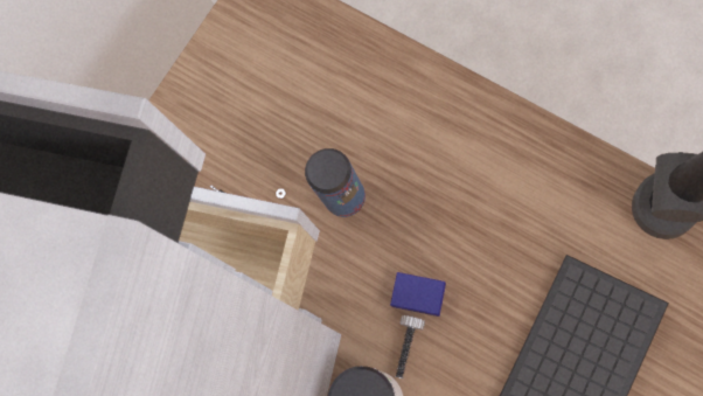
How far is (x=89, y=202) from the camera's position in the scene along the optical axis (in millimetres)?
610

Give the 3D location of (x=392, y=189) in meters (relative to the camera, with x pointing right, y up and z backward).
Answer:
(0.052, 0.010, -1.146)

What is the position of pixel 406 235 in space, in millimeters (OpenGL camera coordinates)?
(69, -46, -1130)

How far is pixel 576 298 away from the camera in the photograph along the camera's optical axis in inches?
41.98

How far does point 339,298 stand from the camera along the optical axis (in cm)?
112.4

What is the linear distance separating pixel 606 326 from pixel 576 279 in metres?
0.06

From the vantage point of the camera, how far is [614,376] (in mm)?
1040

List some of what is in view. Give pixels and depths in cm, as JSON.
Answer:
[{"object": "bolt", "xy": [406, 344], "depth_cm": 108.1}, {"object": "keyboard", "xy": [570, 374], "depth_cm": 104.8}, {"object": "can", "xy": [335, 182], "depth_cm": 101.8}, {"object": "block", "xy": [418, 293], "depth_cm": 108.7}]

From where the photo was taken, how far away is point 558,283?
1.08 meters

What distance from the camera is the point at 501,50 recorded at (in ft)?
7.03

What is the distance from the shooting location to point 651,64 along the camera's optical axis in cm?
208.4

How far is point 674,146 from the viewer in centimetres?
203.4

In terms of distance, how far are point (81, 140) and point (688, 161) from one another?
0.64 m
